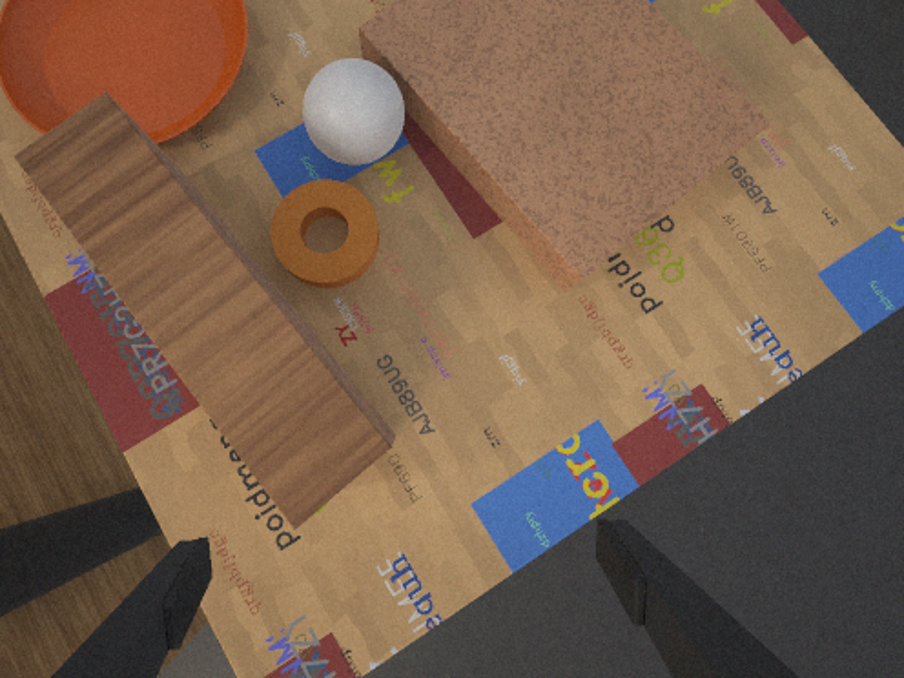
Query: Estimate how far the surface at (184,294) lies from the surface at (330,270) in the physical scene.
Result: 11.4 cm
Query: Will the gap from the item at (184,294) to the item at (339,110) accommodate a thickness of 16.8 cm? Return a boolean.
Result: false
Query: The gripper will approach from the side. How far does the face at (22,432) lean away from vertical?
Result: 0 degrees
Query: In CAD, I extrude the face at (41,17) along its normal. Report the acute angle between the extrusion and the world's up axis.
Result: 38 degrees
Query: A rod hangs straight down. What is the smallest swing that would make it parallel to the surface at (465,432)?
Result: 90 degrees
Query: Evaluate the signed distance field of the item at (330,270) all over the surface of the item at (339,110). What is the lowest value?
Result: 1.2 cm
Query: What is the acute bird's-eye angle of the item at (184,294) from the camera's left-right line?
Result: 49 degrees
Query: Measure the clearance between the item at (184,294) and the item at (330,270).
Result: 1.3 cm
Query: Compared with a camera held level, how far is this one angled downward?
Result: 82 degrees
